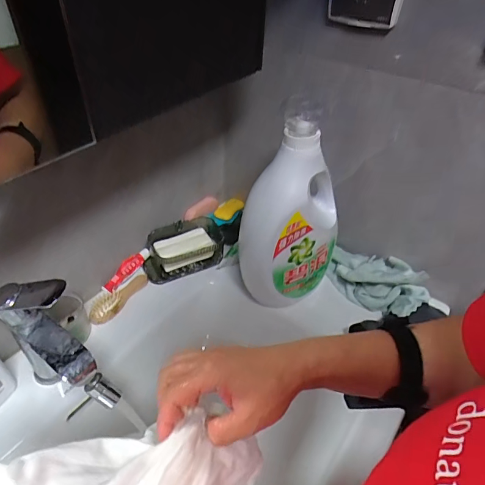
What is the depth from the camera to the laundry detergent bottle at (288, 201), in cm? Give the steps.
Edges: (319, 105), (259, 304)
Actual span parallel to the image plane ~ 32.6 cm
Apparent span = sqrt((319 - 259)**2 + (304 - 105)**2) = 208 px
Focal length ~ 390 px
Distance = focal length * actual span / apparent span = 390 * 32.6 / 208 = 61.1 cm
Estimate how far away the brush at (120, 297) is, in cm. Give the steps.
Edges: (91, 323), (143, 274)
Actual span parallel to the image plane ~ 12.7 cm
Apparent span = sqrt((143 - 91)**2 + (323 - 274)**2) = 71 px
Distance = focal length * actual span / apparent span = 390 * 12.7 / 71 = 69.8 cm
